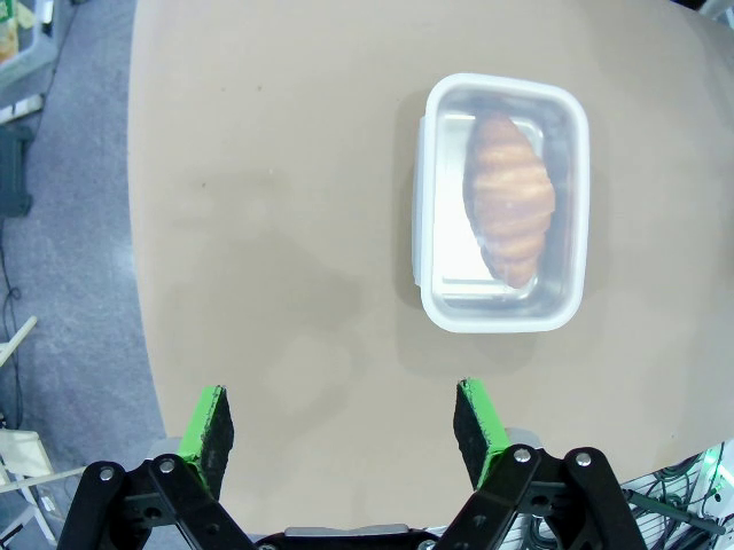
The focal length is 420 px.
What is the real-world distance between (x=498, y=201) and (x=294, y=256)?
0.601 feet

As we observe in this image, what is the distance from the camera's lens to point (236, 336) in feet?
1.199

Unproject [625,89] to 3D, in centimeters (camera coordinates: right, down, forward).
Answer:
(26.7, -19.3, 32.3)

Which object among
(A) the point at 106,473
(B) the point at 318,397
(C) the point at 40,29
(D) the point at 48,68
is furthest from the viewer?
(D) the point at 48,68

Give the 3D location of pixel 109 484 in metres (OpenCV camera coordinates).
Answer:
(-0.062, 0.050, 0.082)

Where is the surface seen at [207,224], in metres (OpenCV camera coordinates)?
(-0.132, -0.052, 0.346)

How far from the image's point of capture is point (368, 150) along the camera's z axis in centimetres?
33.7

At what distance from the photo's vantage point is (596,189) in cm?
34.3

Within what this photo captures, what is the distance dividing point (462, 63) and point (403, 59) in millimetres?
53

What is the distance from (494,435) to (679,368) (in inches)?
17.49

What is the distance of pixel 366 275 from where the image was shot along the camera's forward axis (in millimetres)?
357

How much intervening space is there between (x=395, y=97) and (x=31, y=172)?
155.7 centimetres

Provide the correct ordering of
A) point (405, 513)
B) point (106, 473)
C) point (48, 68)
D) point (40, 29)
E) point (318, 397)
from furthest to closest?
point (48, 68) → point (40, 29) → point (405, 513) → point (318, 397) → point (106, 473)

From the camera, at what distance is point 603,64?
31.9cm

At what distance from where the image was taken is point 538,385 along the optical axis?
1.244ft

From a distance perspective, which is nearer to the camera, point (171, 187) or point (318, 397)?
point (171, 187)

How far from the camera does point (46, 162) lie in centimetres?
119.3

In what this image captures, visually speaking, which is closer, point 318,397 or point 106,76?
point 318,397

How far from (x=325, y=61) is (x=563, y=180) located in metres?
0.237

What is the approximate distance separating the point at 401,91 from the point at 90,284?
138.0 centimetres

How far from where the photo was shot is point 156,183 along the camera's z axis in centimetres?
33.8

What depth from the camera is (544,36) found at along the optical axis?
31.5 centimetres

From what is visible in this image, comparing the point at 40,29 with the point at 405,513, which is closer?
the point at 405,513
